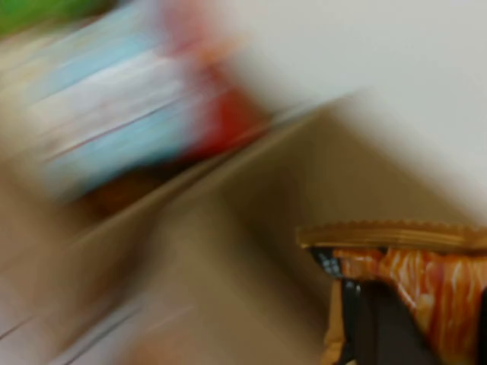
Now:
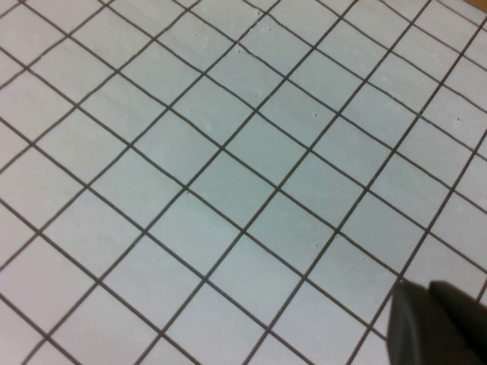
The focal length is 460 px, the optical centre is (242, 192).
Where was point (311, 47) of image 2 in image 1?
out of view
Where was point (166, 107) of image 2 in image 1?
out of view
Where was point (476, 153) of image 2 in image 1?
out of view
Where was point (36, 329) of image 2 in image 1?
out of view
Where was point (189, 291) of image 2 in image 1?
out of view
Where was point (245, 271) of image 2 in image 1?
out of view
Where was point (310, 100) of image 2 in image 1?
out of view
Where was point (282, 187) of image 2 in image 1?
out of view
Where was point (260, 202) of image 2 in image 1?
out of view
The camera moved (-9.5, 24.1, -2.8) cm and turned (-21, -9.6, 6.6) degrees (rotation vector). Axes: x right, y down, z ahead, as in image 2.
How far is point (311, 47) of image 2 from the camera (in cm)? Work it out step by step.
In image 1: out of view, so can't triangulate
Estimated depth ≈ 36.9 cm
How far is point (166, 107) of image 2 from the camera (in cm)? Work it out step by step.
In image 1: out of view, so can't triangulate
Estimated depth ≈ 33.1 cm
